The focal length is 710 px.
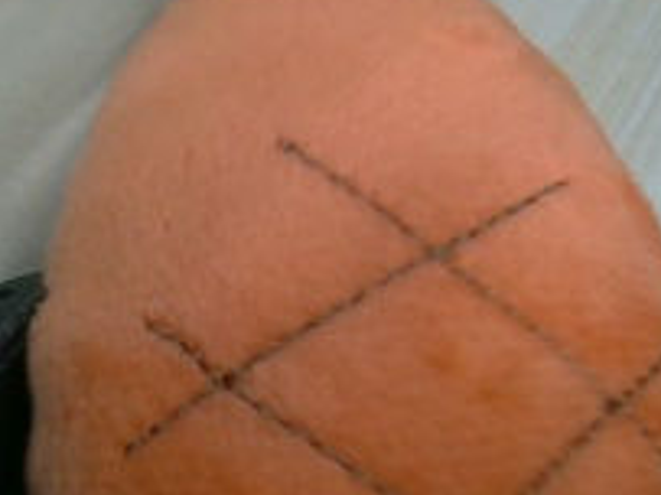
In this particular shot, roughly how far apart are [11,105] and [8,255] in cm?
2.6

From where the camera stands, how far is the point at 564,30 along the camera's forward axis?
0.430 ft

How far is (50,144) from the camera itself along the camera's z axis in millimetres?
113

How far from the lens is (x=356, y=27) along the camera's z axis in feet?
0.240

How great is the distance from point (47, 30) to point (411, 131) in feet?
0.267

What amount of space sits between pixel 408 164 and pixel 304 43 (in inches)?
0.68

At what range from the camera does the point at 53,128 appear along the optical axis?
0.375ft

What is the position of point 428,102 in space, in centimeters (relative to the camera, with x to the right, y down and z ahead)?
(0.9, -1.4, 6.7)

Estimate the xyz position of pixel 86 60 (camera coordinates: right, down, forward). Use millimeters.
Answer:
(-41, -32, 118)

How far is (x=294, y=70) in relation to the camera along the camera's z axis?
0.225 feet

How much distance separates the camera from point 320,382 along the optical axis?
5.8 centimetres

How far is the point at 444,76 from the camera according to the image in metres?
0.069

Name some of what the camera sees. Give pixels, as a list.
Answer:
- drumstick [372,249]

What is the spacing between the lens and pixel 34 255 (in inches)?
4.26
